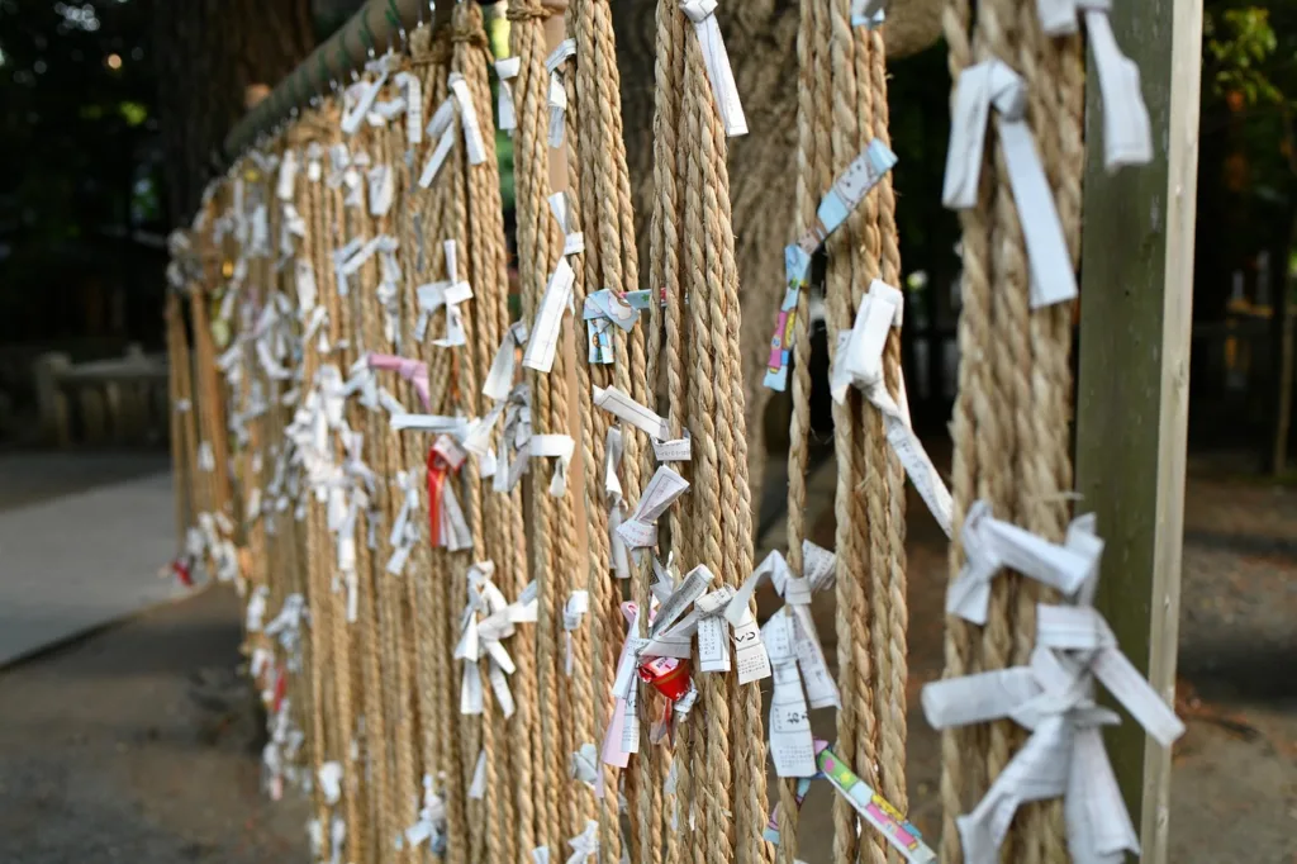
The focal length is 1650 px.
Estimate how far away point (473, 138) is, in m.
1.666
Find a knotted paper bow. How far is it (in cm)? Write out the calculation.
Pixel: (875, 390)
Opposite edges: (860, 303), (949, 536)
Size in pixels = √((949 − 860)² + (536 − 303)²) = 249 px
Actual size ≈ 18.0 cm
Depth = focal length × actual size ÷ size in pixels = 1650 × 18.0 ÷ 249 = 119.3 cm
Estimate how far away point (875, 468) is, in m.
1.220
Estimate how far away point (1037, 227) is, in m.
1.077
